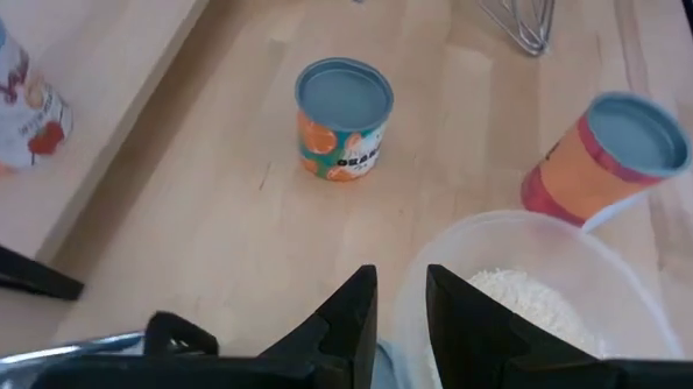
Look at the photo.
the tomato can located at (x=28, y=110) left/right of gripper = left
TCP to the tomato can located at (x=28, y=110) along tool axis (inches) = 4
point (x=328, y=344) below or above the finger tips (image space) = below
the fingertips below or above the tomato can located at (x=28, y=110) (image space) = below
